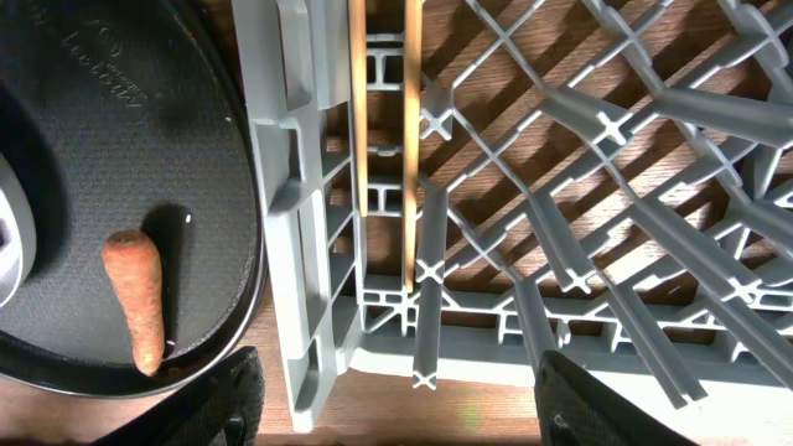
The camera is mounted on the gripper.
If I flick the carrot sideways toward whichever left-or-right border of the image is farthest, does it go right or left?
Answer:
right
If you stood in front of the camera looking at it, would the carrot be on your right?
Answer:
yes
